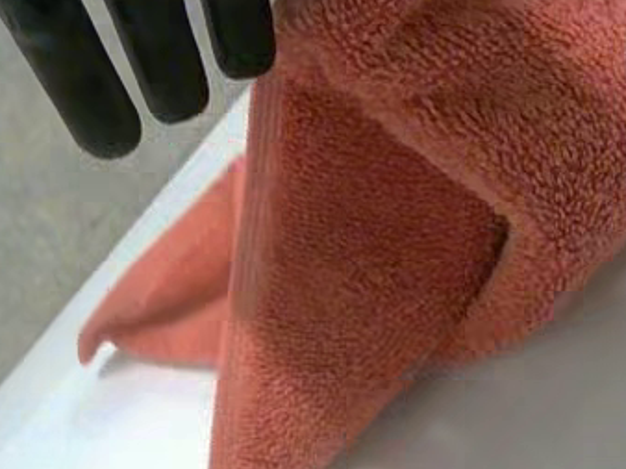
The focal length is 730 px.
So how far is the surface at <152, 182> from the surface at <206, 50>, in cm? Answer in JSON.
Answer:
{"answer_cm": 13.4}
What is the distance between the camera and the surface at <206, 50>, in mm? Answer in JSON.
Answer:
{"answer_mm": 690}
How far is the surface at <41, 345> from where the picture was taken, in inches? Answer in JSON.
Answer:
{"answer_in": 25.8}
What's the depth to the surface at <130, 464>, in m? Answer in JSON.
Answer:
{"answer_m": 0.365}
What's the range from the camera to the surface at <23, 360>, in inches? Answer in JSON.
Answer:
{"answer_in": 26.5}
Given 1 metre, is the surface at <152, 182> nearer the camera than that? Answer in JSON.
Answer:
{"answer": true}
